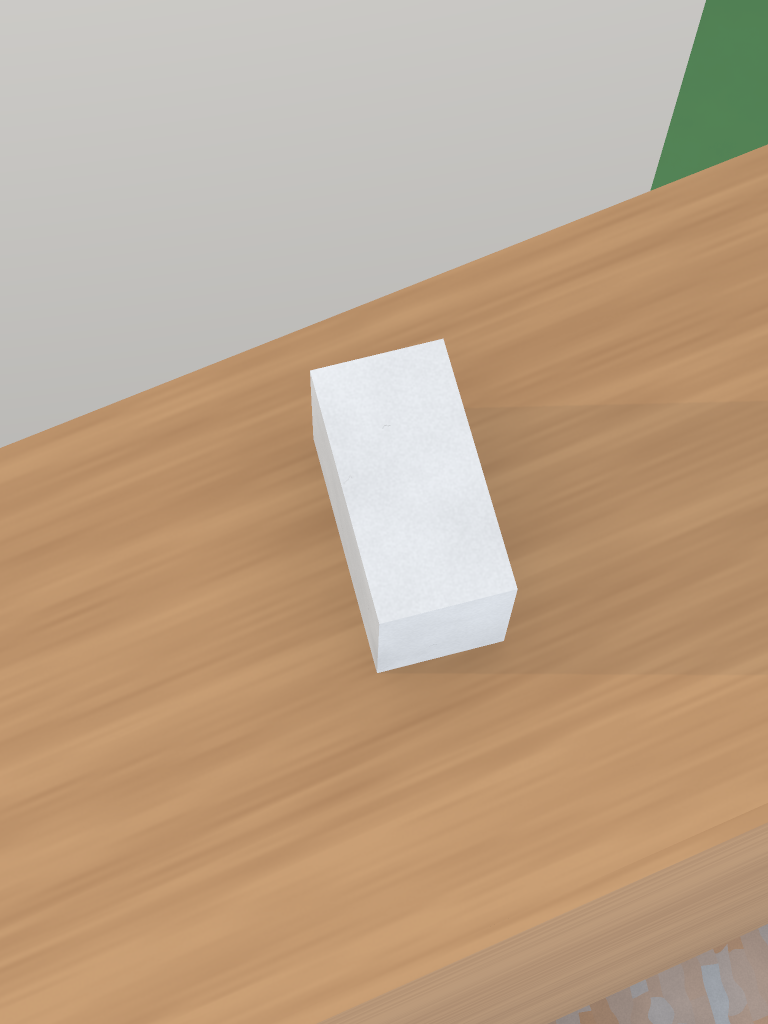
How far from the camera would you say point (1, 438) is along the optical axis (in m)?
1.84

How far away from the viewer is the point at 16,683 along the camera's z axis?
1.589 ft

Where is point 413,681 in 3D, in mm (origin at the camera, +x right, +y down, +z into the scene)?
(7, 39, 486)

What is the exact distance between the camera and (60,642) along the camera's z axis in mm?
488

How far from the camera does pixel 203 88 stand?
53.69 inches

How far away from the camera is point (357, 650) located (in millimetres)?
488

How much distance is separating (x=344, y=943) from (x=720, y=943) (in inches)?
21.33

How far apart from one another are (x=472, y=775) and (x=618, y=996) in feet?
1.77

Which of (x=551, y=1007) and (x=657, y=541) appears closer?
(x=657, y=541)

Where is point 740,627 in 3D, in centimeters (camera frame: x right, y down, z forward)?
(8.4, 2.7, 49.1)

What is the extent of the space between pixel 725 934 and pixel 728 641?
45.1 centimetres

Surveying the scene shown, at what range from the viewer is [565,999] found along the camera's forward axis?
837mm

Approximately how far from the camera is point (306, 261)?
1.65 meters

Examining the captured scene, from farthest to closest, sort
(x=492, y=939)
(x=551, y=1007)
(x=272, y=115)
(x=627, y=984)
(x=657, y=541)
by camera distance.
1. (x=272, y=115)
2. (x=627, y=984)
3. (x=551, y=1007)
4. (x=657, y=541)
5. (x=492, y=939)

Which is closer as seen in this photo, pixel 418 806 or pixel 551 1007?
pixel 418 806

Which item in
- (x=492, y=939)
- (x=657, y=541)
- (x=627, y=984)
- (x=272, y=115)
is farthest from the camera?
(x=272, y=115)

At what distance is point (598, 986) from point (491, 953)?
384 millimetres

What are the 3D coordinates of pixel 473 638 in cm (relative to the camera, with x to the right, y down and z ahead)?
(2.1, 2.9, 47.9)

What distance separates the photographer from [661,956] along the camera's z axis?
33.33 inches

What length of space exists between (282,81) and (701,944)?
2.299 ft

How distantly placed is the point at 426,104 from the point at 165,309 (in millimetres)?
323

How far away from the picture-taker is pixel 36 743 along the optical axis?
480 mm

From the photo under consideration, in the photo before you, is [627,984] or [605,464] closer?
[605,464]
